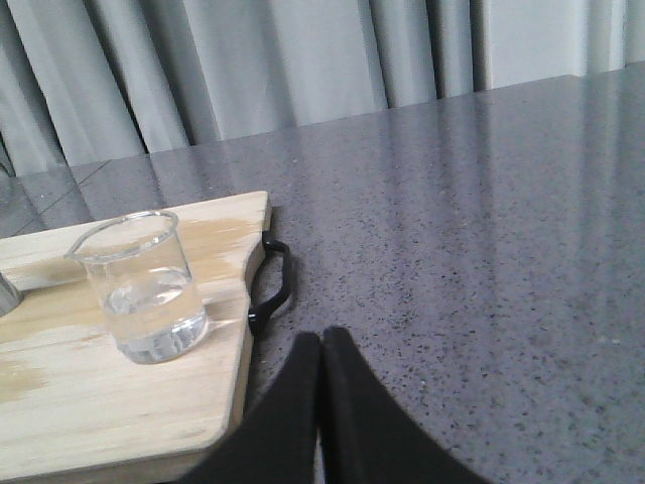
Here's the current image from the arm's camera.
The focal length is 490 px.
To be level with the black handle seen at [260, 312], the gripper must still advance 5.5 inches.
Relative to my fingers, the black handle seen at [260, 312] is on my left.
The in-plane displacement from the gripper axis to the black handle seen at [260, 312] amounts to 1.4 inches to the left and 2.6 inches down.
